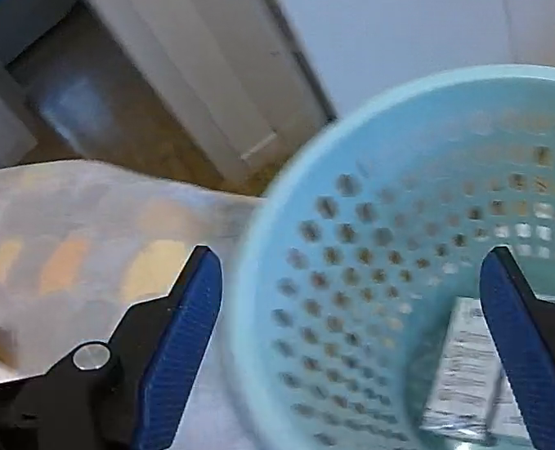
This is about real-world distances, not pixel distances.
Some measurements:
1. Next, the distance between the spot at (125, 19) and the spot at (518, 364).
110.2 cm.
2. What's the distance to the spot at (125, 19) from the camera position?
100.8 cm.
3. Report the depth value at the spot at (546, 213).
33.8 cm.
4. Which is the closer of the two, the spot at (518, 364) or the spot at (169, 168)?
The spot at (518, 364).
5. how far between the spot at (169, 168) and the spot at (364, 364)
144.6 cm.
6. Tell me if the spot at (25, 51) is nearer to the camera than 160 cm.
No.
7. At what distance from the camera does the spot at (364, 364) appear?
36.7 cm.
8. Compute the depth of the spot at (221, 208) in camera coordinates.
34.9 cm.
